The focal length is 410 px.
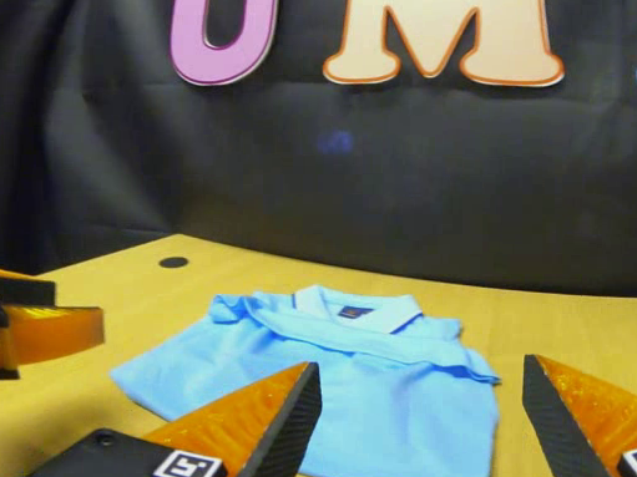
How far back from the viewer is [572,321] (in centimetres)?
41.7

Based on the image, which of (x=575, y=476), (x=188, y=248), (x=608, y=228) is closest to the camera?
(x=575, y=476)

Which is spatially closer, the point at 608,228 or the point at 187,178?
the point at 608,228

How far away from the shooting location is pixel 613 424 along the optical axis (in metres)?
0.08

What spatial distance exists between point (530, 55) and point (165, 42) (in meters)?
0.65

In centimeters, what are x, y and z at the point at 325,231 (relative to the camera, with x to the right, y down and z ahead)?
(1.2, -1.4, 65.6)

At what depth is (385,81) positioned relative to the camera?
1.749 ft

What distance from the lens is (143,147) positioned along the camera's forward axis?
0.74m

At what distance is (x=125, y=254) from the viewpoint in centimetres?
70.5

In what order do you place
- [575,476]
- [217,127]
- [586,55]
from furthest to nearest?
[217,127] > [586,55] > [575,476]

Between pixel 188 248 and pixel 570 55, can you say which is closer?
pixel 570 55

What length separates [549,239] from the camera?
0.51 meters

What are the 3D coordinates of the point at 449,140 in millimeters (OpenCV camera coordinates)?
(181, -157, 523)

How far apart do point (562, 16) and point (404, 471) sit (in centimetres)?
63.6

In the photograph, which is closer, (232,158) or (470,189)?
(470,189)

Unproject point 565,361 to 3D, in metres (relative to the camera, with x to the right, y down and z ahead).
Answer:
(0.243, 0.156, 0.338)

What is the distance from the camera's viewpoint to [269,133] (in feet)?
2.06

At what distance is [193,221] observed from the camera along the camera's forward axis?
0.78m

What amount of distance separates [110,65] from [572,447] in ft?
3.16

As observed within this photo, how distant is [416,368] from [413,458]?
0.434 ft

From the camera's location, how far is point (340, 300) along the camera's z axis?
53.7 cm

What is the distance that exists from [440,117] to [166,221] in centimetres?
59.9

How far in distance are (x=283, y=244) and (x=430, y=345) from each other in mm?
367
